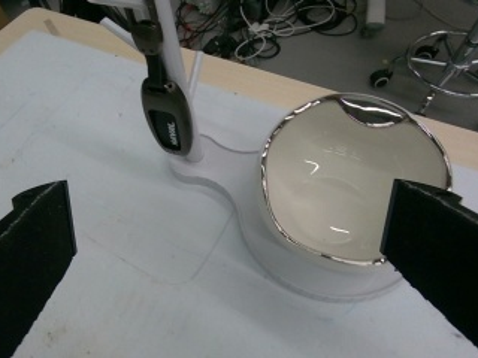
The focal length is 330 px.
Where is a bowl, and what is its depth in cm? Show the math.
Location: (350, 143)
Endpoints: (290, 285), (391, 104)
Size in the image = sqrt((391 - 290)^2 + (285 - 104)^2) = 207 px
Actual size: about 15.9 cm
Distance = focal length * actual size / size in the image = 330 * 15.9 / 207 = 25.3 cm
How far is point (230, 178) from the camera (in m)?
0.328
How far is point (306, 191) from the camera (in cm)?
30.4
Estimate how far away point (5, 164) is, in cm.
40.1
